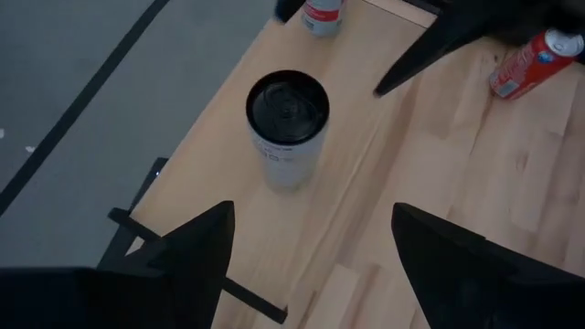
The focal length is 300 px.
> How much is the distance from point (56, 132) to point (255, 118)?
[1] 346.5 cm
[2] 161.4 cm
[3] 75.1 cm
[2] 161.4 cm
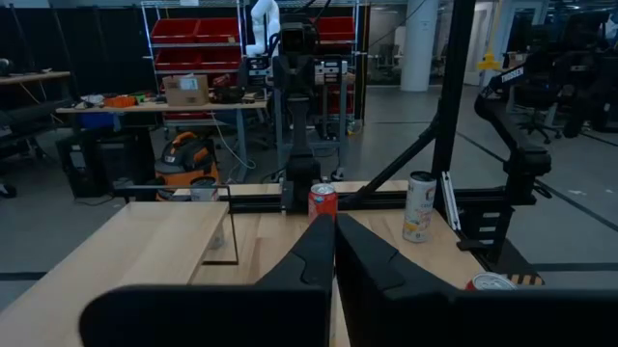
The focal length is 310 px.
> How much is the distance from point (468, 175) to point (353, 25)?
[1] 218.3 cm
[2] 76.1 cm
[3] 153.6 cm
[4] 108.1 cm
[1] 218.3 cm
